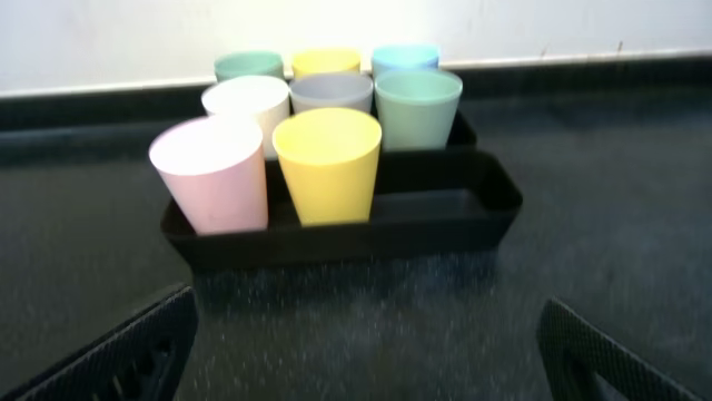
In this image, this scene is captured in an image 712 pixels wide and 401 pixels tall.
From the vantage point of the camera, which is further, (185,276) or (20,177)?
(20,177)

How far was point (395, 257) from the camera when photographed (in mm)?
278

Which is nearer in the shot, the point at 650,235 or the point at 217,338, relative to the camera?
the point at 217,338

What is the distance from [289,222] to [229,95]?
127 mm

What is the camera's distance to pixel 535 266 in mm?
270

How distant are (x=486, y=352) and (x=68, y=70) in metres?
0.550

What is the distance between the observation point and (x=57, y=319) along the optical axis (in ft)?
0.812

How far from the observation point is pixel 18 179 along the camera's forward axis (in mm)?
389

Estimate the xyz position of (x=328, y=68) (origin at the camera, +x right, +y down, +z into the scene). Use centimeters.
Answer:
(-2.2, -15.0, 40.6)

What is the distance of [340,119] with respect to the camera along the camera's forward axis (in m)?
0.274

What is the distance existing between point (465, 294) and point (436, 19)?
342mm

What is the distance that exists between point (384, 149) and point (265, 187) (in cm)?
12.9

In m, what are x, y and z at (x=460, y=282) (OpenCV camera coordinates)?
(0.081, 0.059, 0.261)

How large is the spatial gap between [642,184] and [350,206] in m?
0.298

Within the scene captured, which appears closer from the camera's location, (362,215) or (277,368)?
(277,368)

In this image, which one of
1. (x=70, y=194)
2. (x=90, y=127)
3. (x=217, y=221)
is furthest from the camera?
(x=90, y=127)

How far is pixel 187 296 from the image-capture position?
3.65 inches

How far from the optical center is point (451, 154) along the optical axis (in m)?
0.312

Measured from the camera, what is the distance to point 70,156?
425 mm

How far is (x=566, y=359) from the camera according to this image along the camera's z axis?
0.086 metres

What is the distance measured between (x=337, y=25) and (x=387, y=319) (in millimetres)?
349

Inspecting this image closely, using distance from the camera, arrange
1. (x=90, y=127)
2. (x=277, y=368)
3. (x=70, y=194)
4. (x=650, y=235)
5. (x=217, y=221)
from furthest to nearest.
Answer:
(x=90, y=127), (x=70, y=194), (x=650, y=235), (x=217, y=221), (x=277, y=368)

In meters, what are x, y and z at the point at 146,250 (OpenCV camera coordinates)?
(-0.168, 0.040, 0.299)
